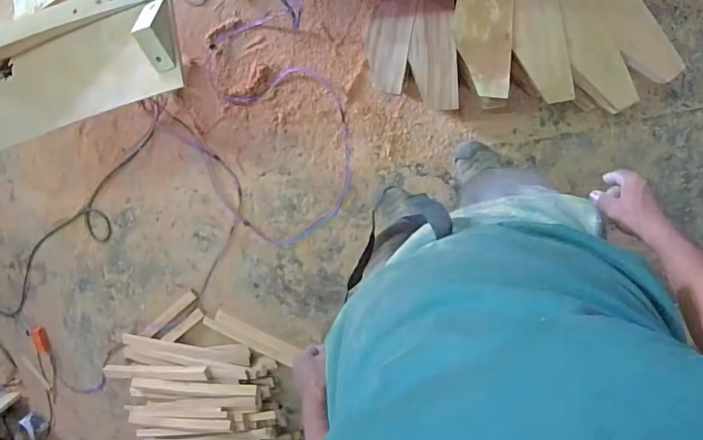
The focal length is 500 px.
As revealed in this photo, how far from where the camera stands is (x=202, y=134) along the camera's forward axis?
1.465m

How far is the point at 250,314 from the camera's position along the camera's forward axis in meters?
1.556

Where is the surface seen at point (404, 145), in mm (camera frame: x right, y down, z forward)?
(145, -205, 1357)

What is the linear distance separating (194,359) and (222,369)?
11.9 cm

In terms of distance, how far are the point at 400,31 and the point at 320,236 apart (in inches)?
25.82

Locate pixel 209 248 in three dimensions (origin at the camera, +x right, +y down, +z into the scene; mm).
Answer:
(-449, 96, 1524)

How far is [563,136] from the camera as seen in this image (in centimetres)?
127.8

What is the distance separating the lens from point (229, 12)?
1.374 metres

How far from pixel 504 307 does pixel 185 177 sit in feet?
4.468

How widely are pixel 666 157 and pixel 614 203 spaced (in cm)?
85.8

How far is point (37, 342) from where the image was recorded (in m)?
1.810

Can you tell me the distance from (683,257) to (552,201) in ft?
0.589

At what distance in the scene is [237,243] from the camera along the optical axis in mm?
1524

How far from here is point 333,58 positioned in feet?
4.399

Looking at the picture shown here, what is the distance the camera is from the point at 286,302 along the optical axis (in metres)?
1.524

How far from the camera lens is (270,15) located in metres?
1.363

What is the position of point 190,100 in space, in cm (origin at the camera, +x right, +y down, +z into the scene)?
(-50.6, -35.3, 144.6)
